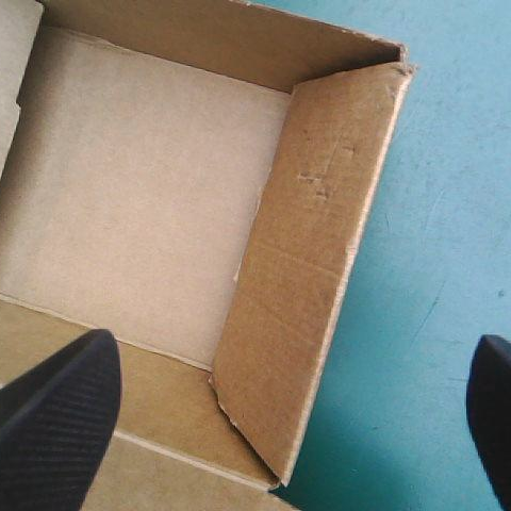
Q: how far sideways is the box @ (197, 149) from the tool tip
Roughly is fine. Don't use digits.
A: left by six centimetres
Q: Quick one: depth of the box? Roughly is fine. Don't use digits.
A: thirty-three centimetres
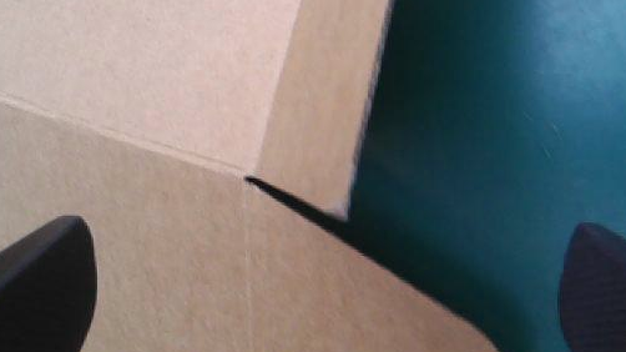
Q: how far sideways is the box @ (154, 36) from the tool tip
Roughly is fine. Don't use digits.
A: left by seven centimetres
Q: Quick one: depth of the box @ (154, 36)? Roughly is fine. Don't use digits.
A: twenty-six centimetres
